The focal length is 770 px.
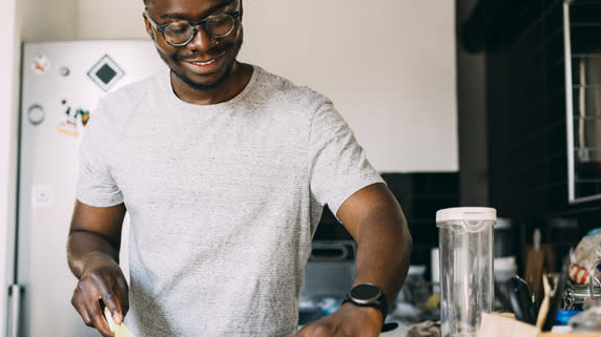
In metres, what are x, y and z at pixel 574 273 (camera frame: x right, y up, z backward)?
(0.83, -0.32, -2.37)

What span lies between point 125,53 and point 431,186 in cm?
162

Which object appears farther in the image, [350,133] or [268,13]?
[268,13]

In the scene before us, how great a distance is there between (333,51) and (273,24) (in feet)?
1.08

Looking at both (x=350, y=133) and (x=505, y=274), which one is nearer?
(x=350, y=133)

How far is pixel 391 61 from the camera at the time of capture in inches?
149

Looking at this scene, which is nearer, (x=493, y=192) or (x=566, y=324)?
(x=566, y=324)

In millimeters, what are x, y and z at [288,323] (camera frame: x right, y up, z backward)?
(-19, -243, -1202)

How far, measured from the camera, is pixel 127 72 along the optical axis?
3043 mm

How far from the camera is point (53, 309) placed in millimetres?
2940

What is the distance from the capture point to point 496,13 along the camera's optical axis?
12.6ft

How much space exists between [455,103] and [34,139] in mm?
1981

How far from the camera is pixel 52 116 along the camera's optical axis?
9.88 ft

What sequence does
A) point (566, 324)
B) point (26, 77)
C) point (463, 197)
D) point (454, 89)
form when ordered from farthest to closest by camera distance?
point (463, 197) → point (454, 89) → point (26, 77) → point (566, 324)

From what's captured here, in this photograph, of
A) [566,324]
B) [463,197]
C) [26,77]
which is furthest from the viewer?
[463,197]

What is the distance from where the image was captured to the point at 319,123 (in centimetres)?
119

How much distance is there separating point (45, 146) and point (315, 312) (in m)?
1.26

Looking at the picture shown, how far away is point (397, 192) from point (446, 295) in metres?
2.69

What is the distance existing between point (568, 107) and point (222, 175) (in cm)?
235

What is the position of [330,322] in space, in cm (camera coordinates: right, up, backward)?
(3, -17, -87)

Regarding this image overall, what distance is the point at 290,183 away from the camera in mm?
1183

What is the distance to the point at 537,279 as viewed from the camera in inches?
129

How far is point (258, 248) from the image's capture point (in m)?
1.17
